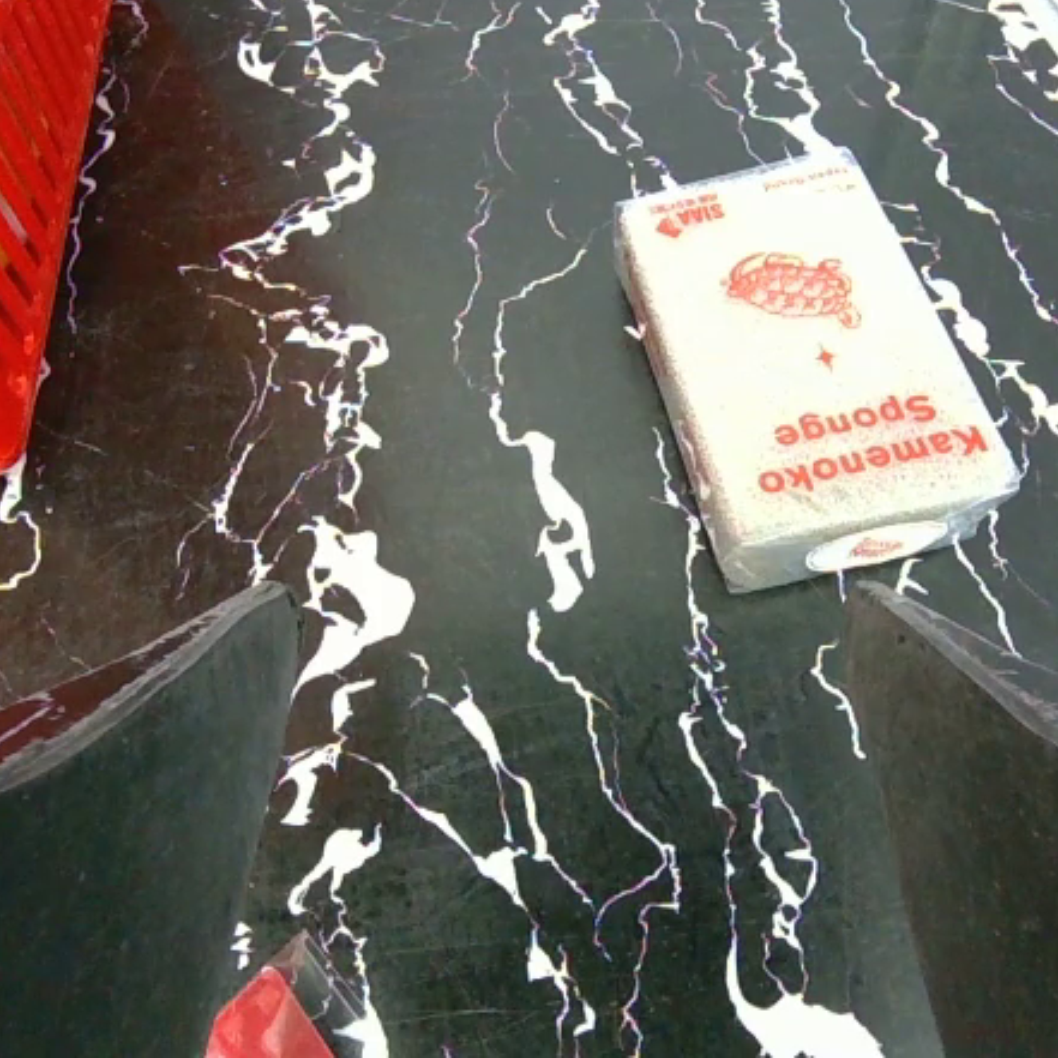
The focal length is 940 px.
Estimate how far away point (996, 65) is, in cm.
32.7
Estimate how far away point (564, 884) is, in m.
0.197
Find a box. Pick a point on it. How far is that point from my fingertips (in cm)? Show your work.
Where the fingertips would meet: at (571, 615), depth ≈ 14.9 cm
Box: at (843, 447), depth ≈ 21.7 cm
Forward = object depth − fingertip depth = 21.7 − 14.9 = 6.8 cm
Right of the fingertips ≈ 6.2 cm
Down from the fingertips ≈ -3.0 cm
Total distance = √(forward² + right² + down²) = √(6.8² + 6.2² + (-3.0)²) = 9.7 cm
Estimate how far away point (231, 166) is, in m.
0.311
